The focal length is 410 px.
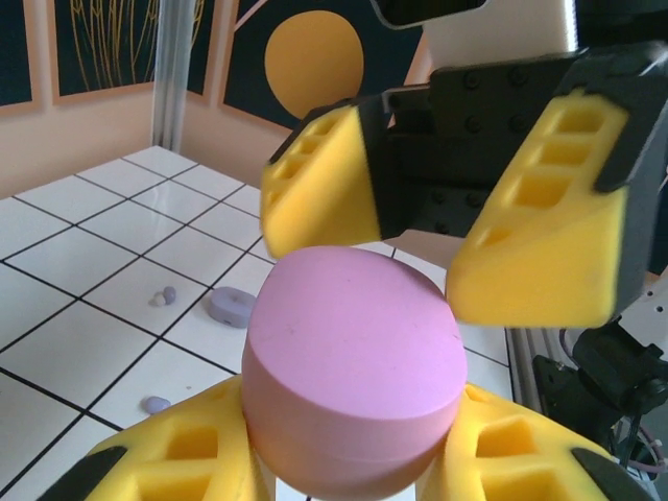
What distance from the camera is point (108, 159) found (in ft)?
2.338

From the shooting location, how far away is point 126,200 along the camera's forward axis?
24.09 inches

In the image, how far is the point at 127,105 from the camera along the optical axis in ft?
2.317

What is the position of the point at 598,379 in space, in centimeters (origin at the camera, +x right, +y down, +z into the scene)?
(28.7, 13.6, 44.0)

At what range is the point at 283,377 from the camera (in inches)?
2.39

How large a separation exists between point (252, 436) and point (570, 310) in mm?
73

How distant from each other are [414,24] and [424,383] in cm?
12.5

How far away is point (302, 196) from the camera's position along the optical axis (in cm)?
14.0

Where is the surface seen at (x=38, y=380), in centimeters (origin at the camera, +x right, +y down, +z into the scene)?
(-25.4, 11.0, 35.3)

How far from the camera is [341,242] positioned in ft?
0.523

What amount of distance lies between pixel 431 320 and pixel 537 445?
0.025 m

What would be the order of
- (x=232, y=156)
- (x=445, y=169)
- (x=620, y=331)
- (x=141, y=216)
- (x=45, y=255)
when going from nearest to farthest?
1. (x=445, y=169)
2. (x=620, y=331)
3. (x=45, y=255)
4. (x=141, y=216)
5. (x=232, y=156)

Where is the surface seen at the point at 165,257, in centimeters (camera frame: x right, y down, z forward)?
(-21.6, 0.6, 53.5)

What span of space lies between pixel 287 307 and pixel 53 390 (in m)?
0.374

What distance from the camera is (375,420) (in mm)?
57

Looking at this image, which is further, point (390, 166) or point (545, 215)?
point (390, 166)

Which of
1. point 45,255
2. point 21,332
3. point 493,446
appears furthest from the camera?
point 45,255

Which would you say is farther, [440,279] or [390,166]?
[440,279]

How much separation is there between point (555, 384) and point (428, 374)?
57.4 cm

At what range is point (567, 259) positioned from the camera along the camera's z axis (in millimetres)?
86

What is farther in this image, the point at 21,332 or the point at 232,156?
the point at 232,156

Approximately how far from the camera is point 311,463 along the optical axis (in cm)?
6.1

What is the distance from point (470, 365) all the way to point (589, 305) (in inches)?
19.05
